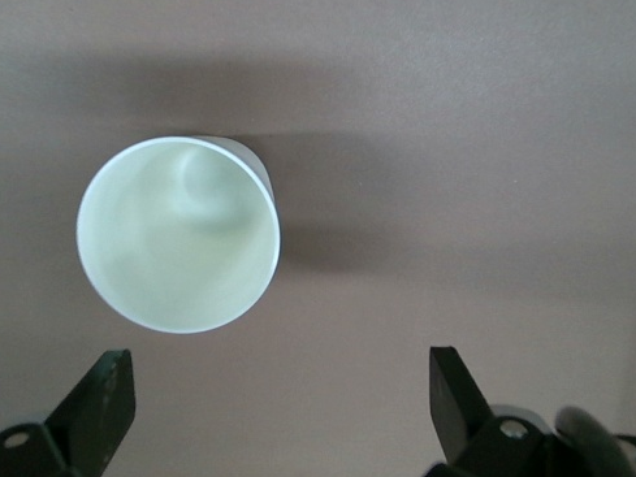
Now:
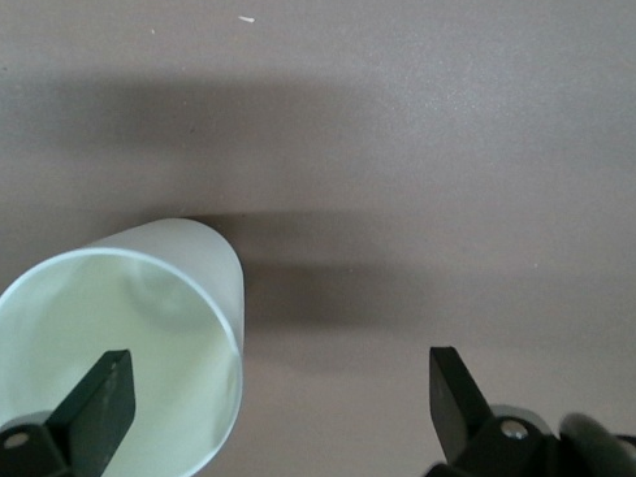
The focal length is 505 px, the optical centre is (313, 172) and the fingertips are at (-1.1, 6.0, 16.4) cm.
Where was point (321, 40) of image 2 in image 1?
out of view
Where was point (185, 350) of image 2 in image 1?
[223, 247]
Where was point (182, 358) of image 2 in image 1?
[221, 253]
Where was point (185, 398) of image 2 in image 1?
[226, 275]
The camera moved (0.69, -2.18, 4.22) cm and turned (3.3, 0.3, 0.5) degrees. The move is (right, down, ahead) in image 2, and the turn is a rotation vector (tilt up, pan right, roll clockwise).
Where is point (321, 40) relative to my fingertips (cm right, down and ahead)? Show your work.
Match in image 1: out of view, so can't triangulate
Estimated depth ≈ 20.8 cm
Right of the camera = (x − centre x) × depth / focal length = (321 − 313) × 20.8 / 505 = 0.3 cm
Down from the camera = (y − centre y) × depth / focal length = (40 − 172) × 20.8 / 505 = -5.4 cm
Offset = (right, down, depth) − fingertips = (0.3, -5.4, 20.8) − (-1.1, 6.0, 16.4) = (1.4, -11.4, 4.4) cm
Between the fingers? no
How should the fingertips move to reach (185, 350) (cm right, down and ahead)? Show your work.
Match in image 1: (223, 247)
Lens distortion: small
Without the rotation = (223, 247) rotated by (-3.3, -0.3, -0.5) degrees = (220, 278)
Disparity in y = 278 − 350 = -72 px
Pixels from centre = 278 − 172 = 106 px
Depth = (focal length × move down − pixels from centre × move ahead) / disparity = (505 × (-2.18) − 106 × 4.22) / (-72) = (-1100.9 − 447.32) / (-72) = -1548.22 / (-72) = 21.5 cm
Right of the camera = (x − centre x) × depth / focal length = (185 − 313) × 21.5 / 505 = -5.4 cm
Down from the camera = (y − centre y) × depth / focal length = (350 − 172) × 21.5 / 505 = 7.6 cm
Offset = (right, down, depth) − fingertips = (-5.4, 7.6, 21.5) − (-1.1, 6.0, 16.4) = (-4.3, 1.6, 5.1) cm
Between the fingers? no
